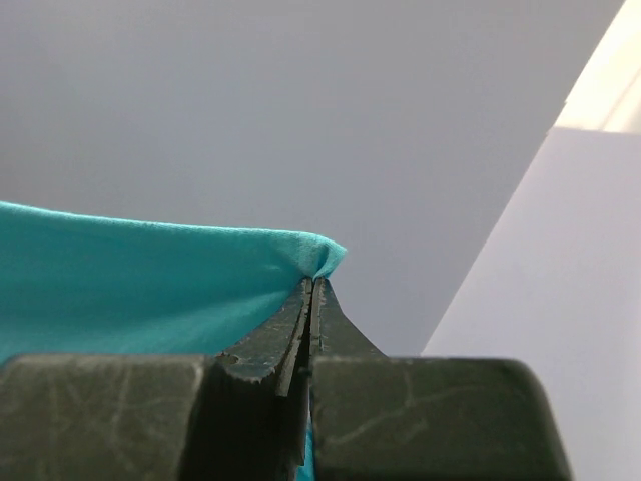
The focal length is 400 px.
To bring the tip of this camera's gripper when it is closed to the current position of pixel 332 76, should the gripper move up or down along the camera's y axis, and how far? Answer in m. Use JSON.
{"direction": "up", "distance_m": 0.297}

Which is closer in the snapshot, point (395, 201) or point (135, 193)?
point (395, 201)

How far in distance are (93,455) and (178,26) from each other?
786 mm

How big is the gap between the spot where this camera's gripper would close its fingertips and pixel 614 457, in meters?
0.42

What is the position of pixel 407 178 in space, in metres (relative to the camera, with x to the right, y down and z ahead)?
(0.145, -0.109, 0.726)

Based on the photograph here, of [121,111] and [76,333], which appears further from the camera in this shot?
[121,111]

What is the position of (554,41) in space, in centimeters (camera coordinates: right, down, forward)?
(36.3, -31.5, 62.4)

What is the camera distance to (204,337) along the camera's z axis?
0.16m

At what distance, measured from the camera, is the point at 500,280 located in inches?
26.61

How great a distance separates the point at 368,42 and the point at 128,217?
0.58 m

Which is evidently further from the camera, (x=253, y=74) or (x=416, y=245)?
(x=416, y=245)

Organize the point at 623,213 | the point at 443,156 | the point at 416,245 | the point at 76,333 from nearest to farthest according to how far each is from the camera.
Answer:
the point at 76,333, the point at 623,213, the point at 443,156, the point at 416,245

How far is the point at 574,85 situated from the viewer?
64.7 cm

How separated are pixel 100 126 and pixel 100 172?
0.300 feet

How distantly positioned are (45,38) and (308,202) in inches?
21.98

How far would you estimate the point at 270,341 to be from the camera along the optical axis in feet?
0.28

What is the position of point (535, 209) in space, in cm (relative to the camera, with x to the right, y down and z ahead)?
(34.8, -4.8, 65.7)

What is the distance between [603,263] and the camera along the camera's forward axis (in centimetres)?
48.2

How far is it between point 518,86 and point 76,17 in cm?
77.3

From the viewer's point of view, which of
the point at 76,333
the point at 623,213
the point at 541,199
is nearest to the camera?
the point at 76,333

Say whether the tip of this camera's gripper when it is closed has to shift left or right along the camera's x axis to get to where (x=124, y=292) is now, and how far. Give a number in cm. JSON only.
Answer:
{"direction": "left", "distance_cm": 7.8}

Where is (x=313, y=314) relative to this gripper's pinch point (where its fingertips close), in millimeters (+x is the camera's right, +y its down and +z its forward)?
(2, 2, -43)

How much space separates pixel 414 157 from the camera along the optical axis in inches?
28.02

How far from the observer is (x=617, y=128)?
1.967 ft

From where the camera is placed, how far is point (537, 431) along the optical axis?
1.20 inches

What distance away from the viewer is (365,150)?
71.6 centimetres

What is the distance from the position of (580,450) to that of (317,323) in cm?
47.5
